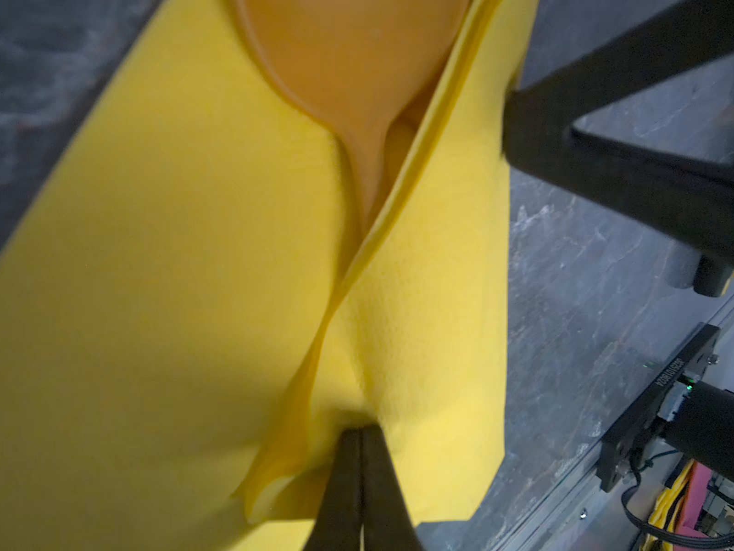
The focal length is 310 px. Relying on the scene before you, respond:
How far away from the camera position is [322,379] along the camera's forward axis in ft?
0.262

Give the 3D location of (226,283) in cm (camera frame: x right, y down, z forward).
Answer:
(-2.9, 0.2, 6.3)

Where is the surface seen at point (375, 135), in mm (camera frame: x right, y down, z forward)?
(2, -28, 66)

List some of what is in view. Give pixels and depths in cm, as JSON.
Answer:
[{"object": "paper napkin", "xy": [148, 334], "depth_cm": 5.8}, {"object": "utensils", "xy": [353, 63], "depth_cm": 6.0}]

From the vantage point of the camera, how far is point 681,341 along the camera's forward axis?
29.0 centimetres

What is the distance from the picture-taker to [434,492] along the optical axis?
0.398ft

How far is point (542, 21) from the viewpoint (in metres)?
0.089

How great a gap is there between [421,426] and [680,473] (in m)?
0.654

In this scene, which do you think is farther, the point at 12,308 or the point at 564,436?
the point at 564,436

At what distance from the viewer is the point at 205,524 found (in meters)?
0.077

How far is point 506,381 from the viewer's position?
0.141 m

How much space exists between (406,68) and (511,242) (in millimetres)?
70

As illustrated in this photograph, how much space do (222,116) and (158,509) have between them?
0.081m

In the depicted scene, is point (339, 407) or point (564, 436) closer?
point (339, 407)

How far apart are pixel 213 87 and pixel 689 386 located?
40.6cm

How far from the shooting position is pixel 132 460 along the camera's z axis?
0.209ft

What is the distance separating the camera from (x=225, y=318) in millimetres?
65
